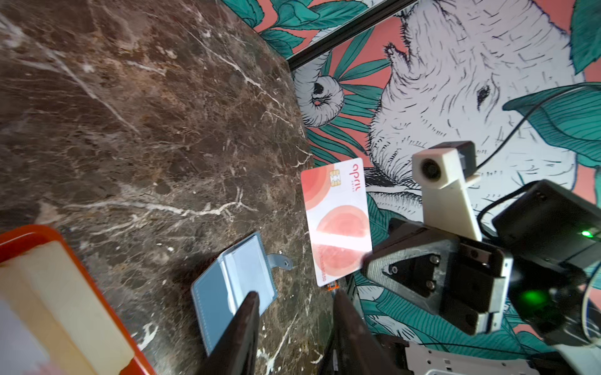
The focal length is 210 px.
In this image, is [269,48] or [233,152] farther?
[269,48]

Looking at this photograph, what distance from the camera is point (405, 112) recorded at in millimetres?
635

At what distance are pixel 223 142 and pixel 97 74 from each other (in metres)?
0.155

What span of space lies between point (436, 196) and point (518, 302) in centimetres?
14.3

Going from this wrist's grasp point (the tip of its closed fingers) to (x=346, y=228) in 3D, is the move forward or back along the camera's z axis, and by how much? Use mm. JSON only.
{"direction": "forward", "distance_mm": 71}

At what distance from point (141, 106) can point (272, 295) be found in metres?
0.292

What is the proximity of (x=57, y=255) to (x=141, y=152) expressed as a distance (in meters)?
0.119

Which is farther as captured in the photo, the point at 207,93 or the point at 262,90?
the point at 262,90

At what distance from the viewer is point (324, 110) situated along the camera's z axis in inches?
29.04

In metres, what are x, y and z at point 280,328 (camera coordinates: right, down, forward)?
(-0.022, 0.223, 0.339)

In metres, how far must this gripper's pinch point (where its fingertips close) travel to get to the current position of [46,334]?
0.133

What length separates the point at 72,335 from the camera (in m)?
0.118

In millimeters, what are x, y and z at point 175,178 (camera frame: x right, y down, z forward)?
(-136, -3, 243)

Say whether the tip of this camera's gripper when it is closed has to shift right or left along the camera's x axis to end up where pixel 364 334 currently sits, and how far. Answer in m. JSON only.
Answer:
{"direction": "right", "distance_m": 0.023}

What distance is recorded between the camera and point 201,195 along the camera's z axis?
0.879 ft

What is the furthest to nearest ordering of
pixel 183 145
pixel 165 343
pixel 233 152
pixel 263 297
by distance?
pixel 233 152, pixel 263 297, pixel 183 145, pixel 165 343

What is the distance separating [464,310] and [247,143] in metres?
0.346

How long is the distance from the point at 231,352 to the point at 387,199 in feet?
2.273

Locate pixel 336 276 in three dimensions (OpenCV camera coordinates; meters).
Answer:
(0.034, 0.071, 0.168)

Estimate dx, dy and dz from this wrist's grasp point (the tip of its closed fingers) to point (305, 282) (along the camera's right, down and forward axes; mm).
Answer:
(26, 151, 355)

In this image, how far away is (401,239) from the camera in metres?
0.192

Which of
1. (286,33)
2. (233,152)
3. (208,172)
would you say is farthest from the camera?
(286,33)

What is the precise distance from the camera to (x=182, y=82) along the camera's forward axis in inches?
11.13

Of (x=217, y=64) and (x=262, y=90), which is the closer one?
(x=217, y=64)

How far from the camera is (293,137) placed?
0.579 meters

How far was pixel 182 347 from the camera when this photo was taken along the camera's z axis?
0.674 feet

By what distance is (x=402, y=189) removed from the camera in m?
0.655
